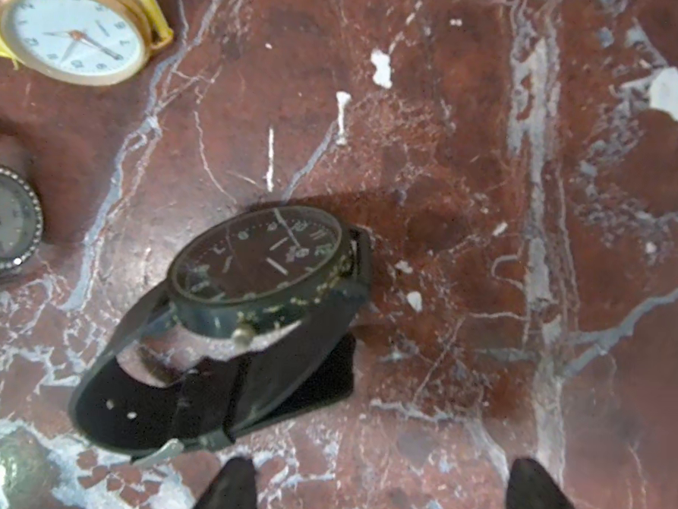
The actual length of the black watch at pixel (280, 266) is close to 2.9 inches.
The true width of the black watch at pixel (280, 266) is 1.7 inches.
